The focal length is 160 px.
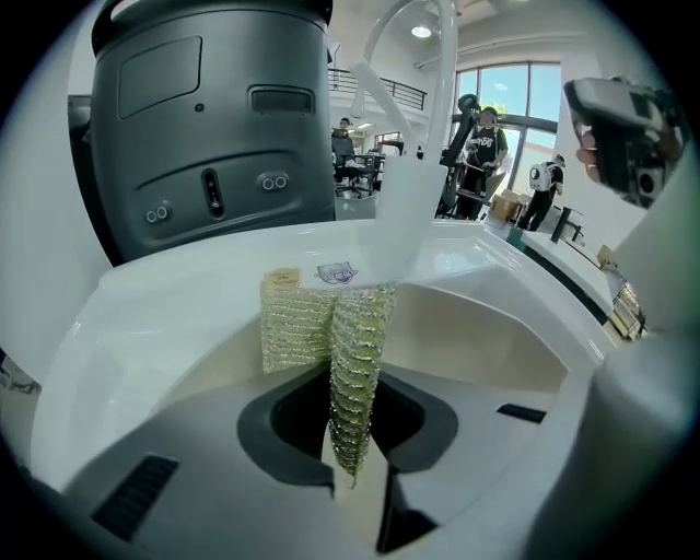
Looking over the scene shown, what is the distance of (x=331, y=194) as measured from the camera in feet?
1.337

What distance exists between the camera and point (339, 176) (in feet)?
8.343

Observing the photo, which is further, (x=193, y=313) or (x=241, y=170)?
(x=241, y=170)

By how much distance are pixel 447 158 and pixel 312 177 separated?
95.7 centimetres

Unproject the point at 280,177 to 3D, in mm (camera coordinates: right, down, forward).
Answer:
(-129, -204, 284)

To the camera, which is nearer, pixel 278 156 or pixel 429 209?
pixel 429 209

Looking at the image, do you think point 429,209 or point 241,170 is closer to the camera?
point 429,209

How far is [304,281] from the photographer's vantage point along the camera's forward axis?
0.161 meters

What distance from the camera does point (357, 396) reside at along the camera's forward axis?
76 mm

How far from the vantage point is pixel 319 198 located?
14.68 inches

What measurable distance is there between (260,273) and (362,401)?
0.149 meters

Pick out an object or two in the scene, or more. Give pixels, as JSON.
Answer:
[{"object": "scrubber", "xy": [352, 372]}, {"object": "dark cabinet", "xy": [208, 120]}]

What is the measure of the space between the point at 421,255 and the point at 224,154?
36.2cm

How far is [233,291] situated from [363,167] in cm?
294.7

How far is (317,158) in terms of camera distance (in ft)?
1.027

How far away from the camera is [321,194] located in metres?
0.369

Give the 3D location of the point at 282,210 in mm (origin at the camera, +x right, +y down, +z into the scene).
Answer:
(-134, -149, 324)

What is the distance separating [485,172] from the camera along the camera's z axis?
141.4 centimetres
